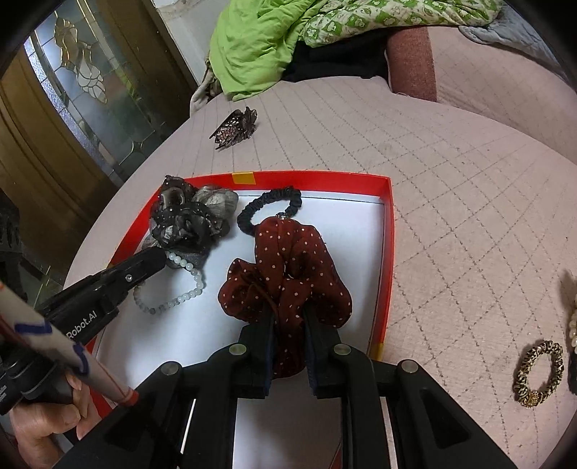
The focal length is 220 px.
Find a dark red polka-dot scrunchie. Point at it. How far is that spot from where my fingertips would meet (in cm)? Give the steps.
Where the fingertips would meet: pixel (286, 310), depth ≈ 12.9 cm
Dark red polka-dot scrunchie: pixel (285, 274), depth ≈ 11.6 cm
Ahead = object depth - fingertip depth = 11.6 - 12.9 = -1.3 cm
Right of the fingertips ≈ -0.1 cm
Down from the fingertips ≈ -2.3 cm
Straight-line distance = sqrt(ahead^2 + right^2 + down^2) = sqrt((-1.3)^2 + (-0.1)^2 + (-2.3)^2) = 2.6 cm
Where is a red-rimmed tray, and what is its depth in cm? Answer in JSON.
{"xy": [388, 253], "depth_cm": 12.8}
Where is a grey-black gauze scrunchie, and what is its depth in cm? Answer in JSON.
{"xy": [191, 217], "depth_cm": 16.2}
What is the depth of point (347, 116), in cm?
28.7
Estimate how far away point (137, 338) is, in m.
0.16
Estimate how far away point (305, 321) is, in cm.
9.5
